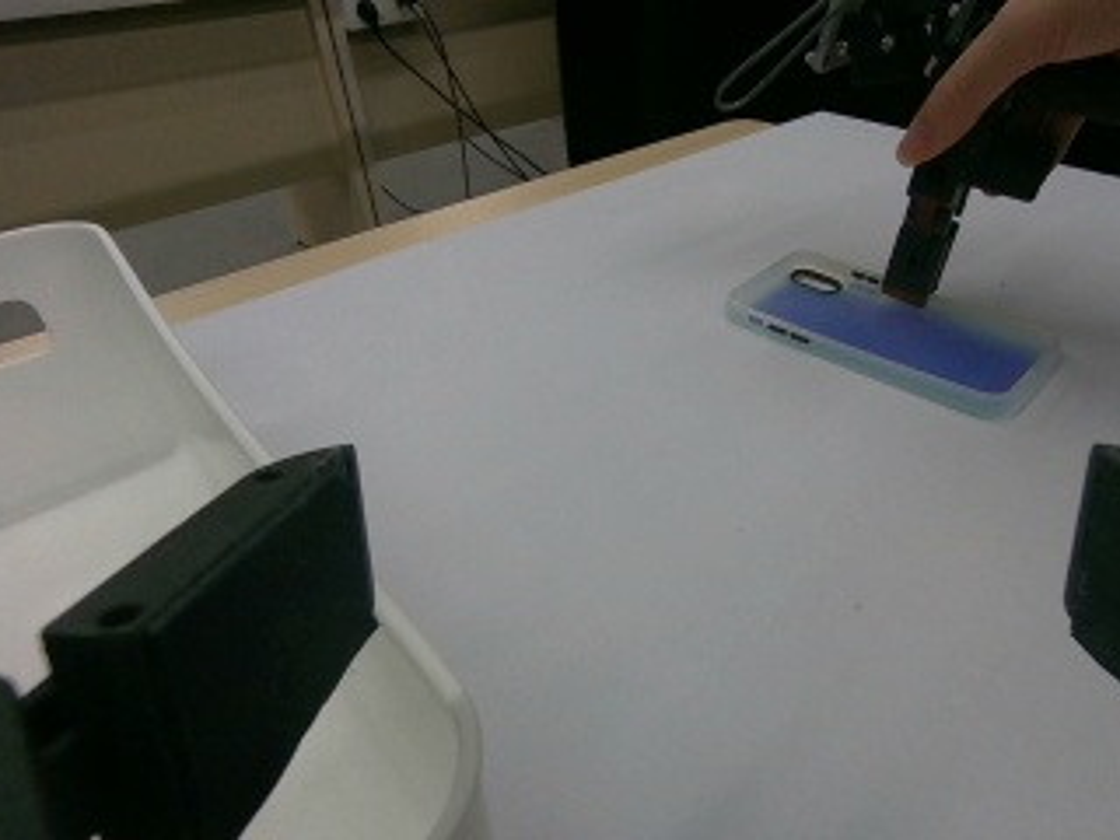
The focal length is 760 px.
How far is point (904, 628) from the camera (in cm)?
23.1
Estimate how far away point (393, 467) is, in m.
0.297
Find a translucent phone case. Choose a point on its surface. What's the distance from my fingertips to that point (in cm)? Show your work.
Where the fingertips would meet: at (720, 469), depth ≈ 11.4 cm
Translucent phone case: at (971, 358), depth ≈ 35.1 cm
Forward = object depth − fingertip depth = 35.1 − 11.4 = 23.7 cm
Right of the fingertips ≈ 13.7 cm
Down from the fingertips ≈ -3.6 cm
Straight-line distance = √(forward² + right² + down²) = √(23.7² + 13.7² + (-3.6)²) = 27.6 cm
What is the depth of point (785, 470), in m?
0.293
